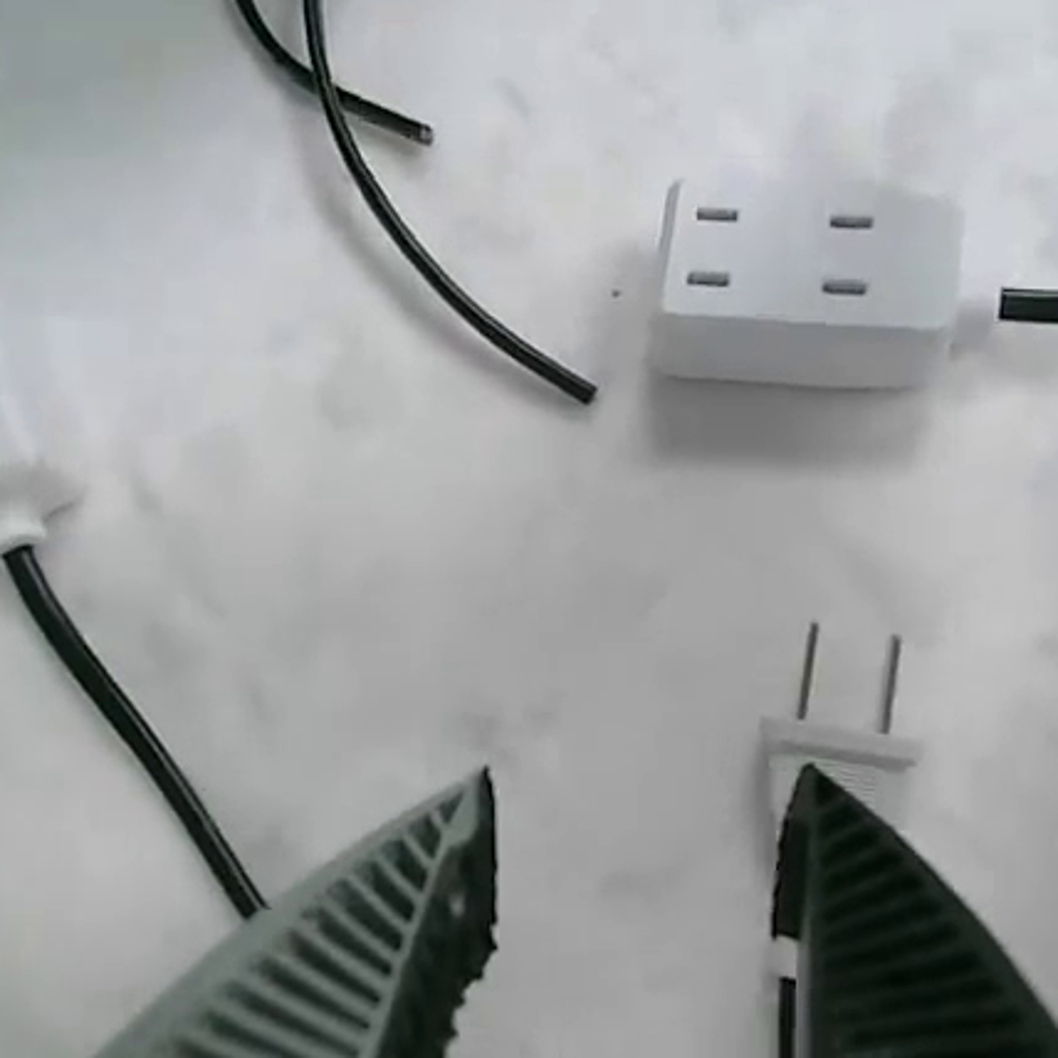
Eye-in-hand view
Not the length, the width: how wide is the white outlet socket, in centimeters? Reply in plain English.
Answer: In reality, the white outlet socket is 3.1 cm wide.
Need the white outlet socket's length. Use centimeters. Reply in plain English.
Answer: The longest measurement of the white outlet socket is around 4.7 cm.
What's the depth of the white outlet socket in this frame, in centimeters? Reply in plain English.
Answer: Seen from the camera, the white outlet socket lies at a depth of 17.9 cm.
If you stretched a string from the white two-prong plug @ (841, 740) straight to the white outlet socket @ (807, 283), how long would it be, in centimeters? Reply in plain English.
Answer: The vector from the white two-prong plug to the white outlet socket has a length of 7.2 cm.
